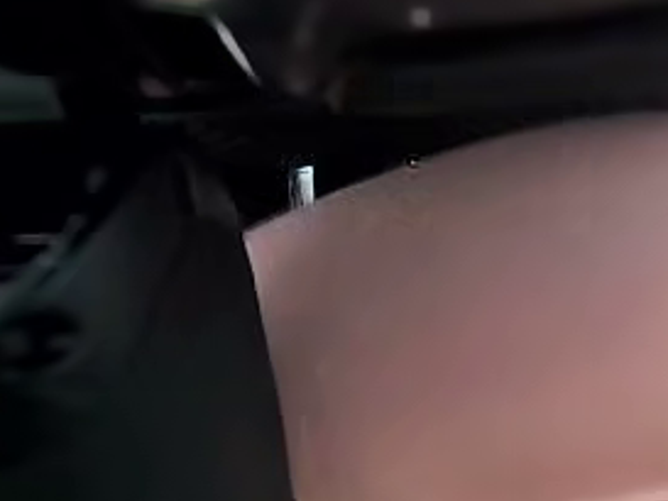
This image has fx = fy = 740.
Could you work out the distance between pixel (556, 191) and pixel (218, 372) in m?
0.036

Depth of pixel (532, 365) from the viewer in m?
0.069

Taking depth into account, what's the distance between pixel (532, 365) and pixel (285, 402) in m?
0.026

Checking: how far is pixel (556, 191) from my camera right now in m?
0.071

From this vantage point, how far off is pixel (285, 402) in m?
0.076

